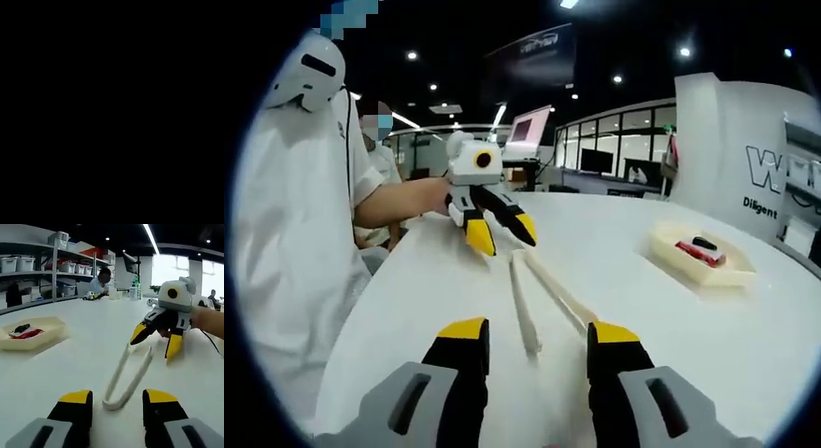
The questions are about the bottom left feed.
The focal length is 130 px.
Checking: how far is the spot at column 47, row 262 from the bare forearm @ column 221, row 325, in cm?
Approximately 322.1 cm.
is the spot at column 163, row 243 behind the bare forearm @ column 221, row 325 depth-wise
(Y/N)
Y.
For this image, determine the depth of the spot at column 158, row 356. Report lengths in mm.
Somewhere near 226 mm.
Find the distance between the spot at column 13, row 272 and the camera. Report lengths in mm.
1351 mm, roughly.
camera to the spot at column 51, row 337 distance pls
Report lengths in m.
The spot at column 51, row 337 sits about 0.272 m away.
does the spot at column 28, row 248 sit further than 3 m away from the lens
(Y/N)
N.
